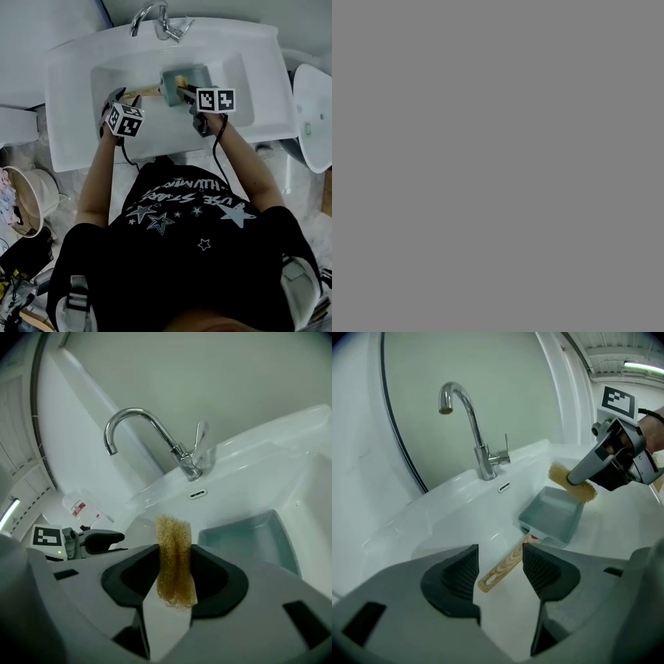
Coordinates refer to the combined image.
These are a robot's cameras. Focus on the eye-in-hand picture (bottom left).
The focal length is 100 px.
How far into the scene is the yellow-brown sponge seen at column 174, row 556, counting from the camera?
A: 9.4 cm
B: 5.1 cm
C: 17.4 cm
A
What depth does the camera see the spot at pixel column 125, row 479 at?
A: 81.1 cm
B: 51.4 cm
B
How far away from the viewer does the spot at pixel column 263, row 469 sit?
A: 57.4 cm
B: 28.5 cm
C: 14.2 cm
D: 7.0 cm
C
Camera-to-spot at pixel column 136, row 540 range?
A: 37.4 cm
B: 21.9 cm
A
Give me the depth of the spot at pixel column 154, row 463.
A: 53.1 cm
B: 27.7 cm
A
